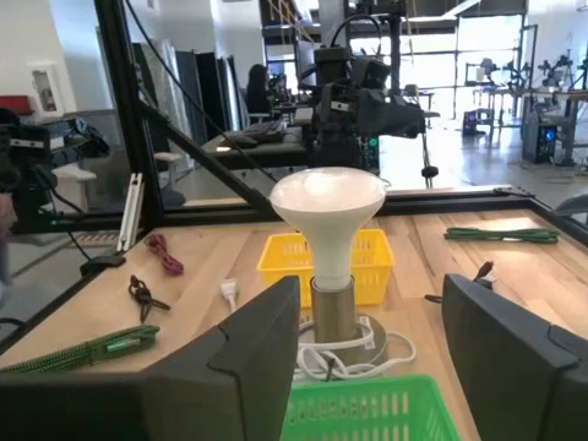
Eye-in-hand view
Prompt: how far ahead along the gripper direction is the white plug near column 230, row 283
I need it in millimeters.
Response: 341 millimeters

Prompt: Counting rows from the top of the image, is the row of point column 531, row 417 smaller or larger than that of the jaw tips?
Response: larger

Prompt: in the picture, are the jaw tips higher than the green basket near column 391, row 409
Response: yes

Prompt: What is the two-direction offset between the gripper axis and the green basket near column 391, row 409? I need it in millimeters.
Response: 25 millimeters right and 159 millimeters down

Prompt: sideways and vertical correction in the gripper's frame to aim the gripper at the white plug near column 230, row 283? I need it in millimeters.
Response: 146 millimeters left and 190 millimeters down

